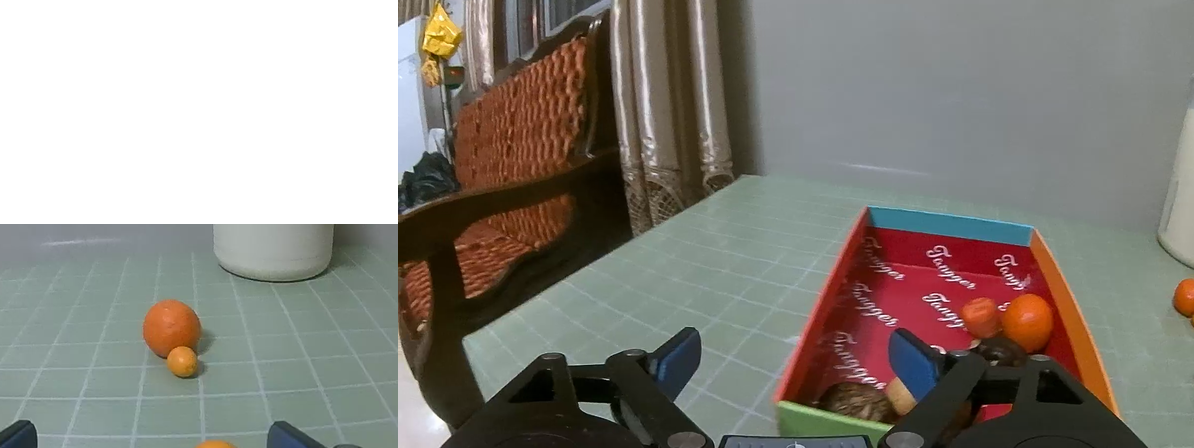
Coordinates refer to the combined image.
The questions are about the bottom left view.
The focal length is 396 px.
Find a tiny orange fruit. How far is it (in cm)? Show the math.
Pixel: (182, 361)
Endpoints: (166, 362), (198, 362)
Size in pixels = 198 - 166 = 32 px
Actual size ~ 2.1 cm
Distance from the camera = focal length * actual size / size in pixels = 396 * 2.1 / 32 = 26.0 cm
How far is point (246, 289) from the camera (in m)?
0.369
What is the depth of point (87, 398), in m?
0.244
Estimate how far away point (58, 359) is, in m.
0.287
